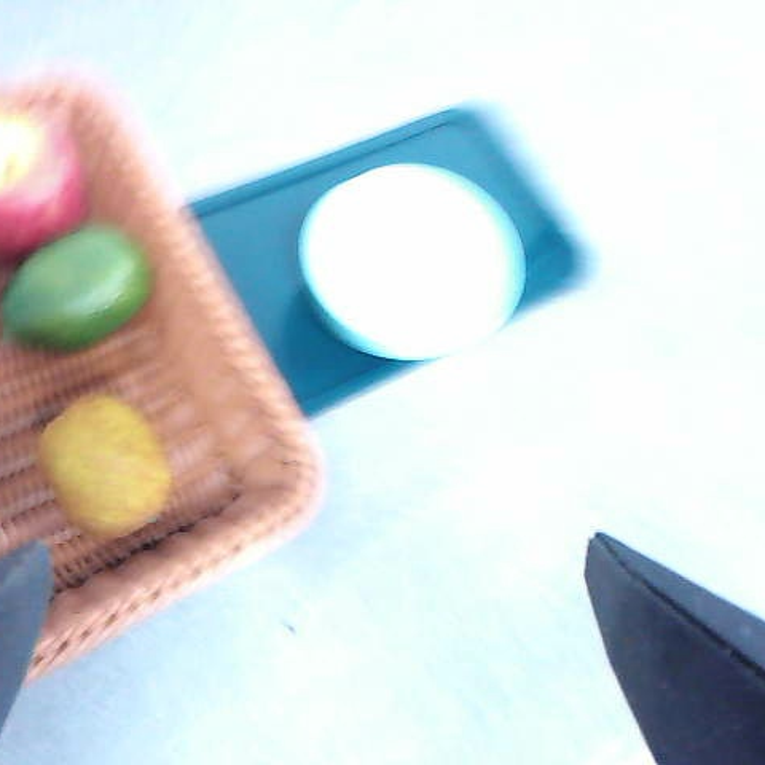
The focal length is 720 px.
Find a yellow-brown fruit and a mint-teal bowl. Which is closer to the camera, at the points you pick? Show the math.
Yellow-brown fruit: at (105, 462), depth: about 34.8 cm
Mint-teal bowl: at (413, 260), depth: about 45.2 cm
Depths: 34.8 < 45.2
Closer to the camera: yellow-brown fruit
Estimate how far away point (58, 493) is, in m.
0.35
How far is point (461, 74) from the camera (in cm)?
57.2
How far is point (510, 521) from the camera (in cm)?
43.6
